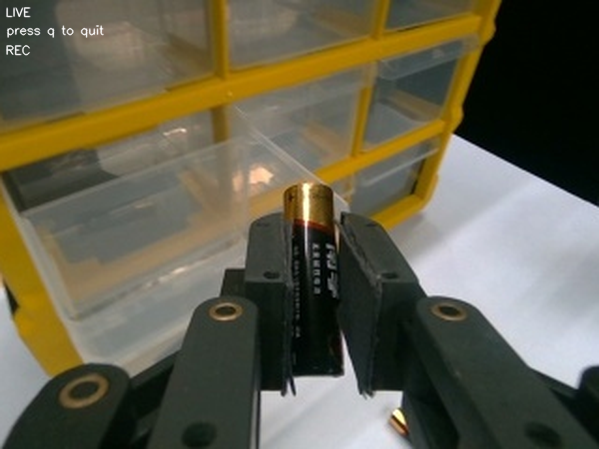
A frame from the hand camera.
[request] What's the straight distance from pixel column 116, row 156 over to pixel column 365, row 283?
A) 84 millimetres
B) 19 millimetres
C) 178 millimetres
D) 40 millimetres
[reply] C)
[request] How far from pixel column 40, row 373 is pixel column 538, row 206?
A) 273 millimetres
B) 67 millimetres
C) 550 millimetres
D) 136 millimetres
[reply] C)
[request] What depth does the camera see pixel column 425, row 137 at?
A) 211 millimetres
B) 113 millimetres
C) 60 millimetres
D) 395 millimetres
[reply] D)
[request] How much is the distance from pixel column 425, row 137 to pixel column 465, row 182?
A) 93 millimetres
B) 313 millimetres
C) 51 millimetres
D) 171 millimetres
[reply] D)
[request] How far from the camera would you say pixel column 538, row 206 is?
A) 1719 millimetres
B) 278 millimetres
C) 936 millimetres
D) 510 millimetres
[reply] D)
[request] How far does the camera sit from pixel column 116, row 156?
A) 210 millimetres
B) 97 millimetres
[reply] A)
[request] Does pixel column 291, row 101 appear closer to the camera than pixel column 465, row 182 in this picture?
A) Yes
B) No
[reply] A)
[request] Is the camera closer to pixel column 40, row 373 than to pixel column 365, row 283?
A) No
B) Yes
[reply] A)
